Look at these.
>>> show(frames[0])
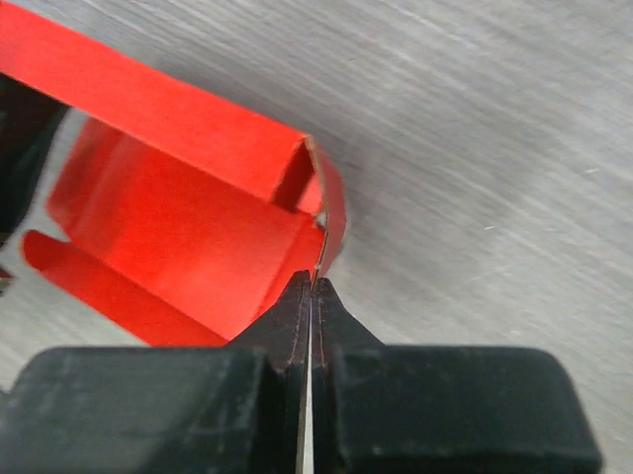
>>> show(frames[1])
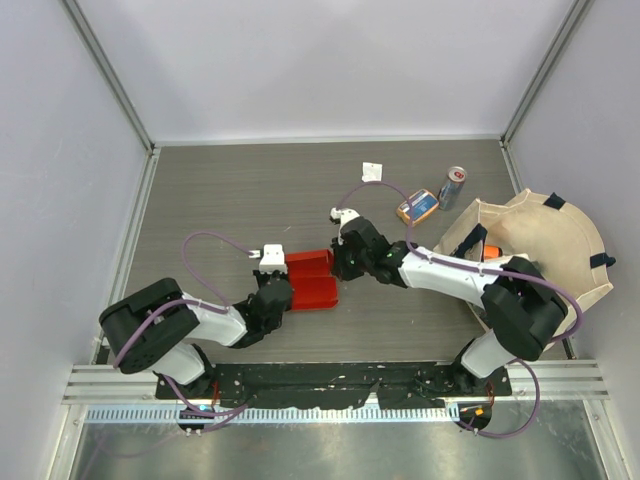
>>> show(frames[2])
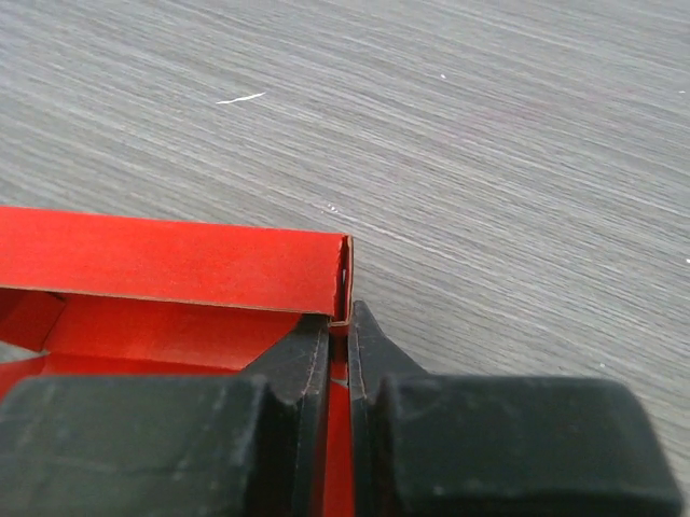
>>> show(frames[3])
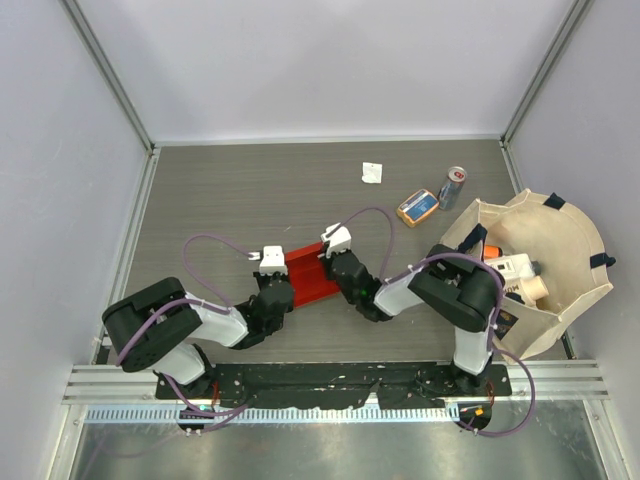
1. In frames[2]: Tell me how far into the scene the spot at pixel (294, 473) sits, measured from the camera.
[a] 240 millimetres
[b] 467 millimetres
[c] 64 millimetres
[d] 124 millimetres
c
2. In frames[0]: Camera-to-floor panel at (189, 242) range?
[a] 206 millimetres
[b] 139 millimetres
a
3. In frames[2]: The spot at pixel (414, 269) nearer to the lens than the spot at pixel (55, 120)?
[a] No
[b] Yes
b
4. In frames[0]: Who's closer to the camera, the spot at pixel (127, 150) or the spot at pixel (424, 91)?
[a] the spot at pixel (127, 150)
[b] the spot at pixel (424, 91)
b
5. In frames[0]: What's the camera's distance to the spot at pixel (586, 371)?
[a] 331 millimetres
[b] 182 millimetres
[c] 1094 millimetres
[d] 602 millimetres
b
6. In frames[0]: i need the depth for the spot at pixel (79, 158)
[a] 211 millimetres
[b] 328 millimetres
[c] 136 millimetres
a
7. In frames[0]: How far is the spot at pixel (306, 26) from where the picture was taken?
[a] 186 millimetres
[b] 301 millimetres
a
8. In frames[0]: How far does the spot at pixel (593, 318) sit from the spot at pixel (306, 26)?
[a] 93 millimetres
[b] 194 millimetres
b
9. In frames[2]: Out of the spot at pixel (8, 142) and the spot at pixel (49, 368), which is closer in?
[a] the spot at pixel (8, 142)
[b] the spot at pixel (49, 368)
b
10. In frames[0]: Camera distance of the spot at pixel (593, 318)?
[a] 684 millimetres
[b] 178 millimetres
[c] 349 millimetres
b
